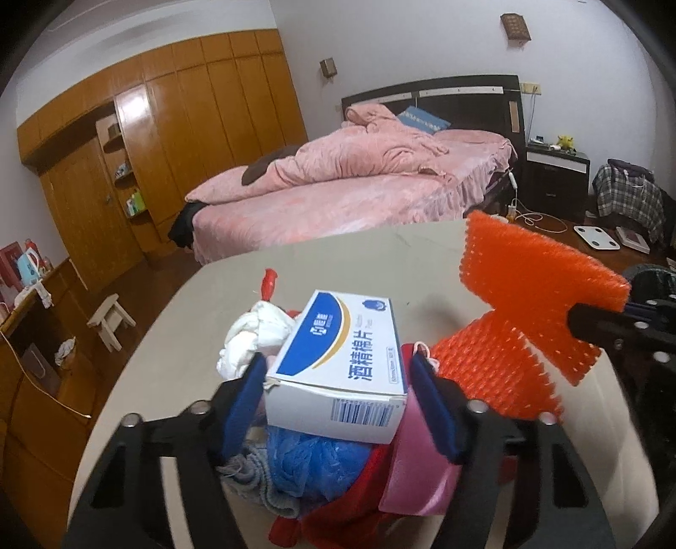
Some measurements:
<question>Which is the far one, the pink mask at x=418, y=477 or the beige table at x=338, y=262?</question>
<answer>The beige table is further away.</answer>
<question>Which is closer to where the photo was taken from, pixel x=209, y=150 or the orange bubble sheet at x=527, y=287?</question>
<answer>The orange bubble sheet at x=527, y=287, it seems.</answer>
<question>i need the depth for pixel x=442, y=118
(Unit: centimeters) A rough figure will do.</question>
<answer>Somewhere near 175 cm.</answer>
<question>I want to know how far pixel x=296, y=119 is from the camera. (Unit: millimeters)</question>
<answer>It's roughly 2990 mm from the lens.</answer>
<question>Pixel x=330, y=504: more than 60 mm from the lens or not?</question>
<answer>yes</answer>
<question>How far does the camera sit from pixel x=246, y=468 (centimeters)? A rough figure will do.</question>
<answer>Roughly 10 cm from the viewpoint.</answer>
